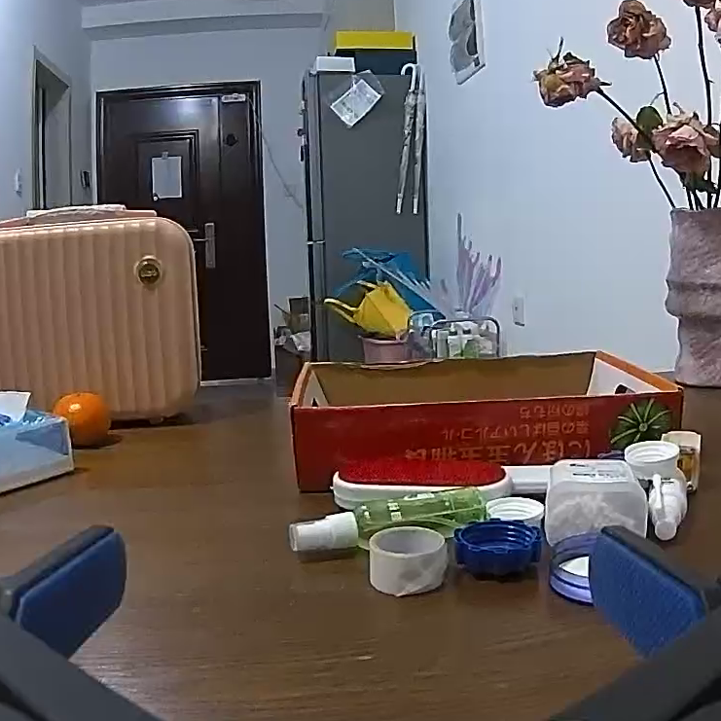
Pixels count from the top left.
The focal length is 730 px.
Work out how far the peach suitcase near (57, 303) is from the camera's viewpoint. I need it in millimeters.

~775 mm.

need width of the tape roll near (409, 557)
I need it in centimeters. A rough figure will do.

~4 cm.

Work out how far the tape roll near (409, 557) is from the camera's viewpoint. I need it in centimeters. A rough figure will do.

~40 cm.

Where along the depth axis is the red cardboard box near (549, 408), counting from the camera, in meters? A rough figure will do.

~0.58 m.

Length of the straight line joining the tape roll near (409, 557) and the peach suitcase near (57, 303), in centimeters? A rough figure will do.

~56 cm.

